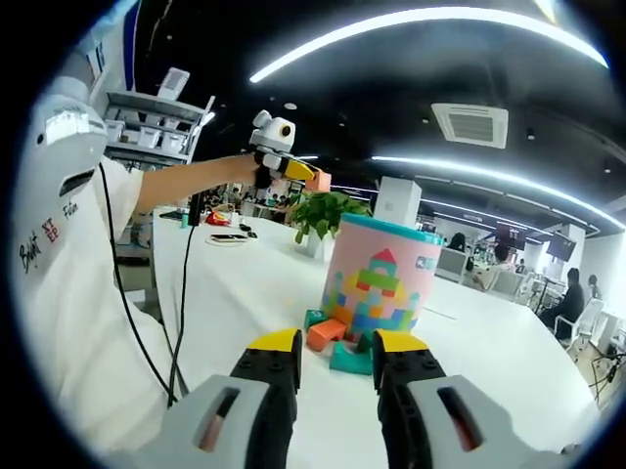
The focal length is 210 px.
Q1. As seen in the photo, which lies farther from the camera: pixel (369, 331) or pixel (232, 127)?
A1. pixel (232, 127)

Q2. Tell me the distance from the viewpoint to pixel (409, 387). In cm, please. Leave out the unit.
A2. 5.5

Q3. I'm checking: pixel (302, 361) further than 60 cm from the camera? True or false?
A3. false

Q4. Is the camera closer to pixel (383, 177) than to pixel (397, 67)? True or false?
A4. false

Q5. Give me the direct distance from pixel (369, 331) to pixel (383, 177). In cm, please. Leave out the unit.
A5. 611.0

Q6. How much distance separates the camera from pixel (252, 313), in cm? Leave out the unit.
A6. 32.6

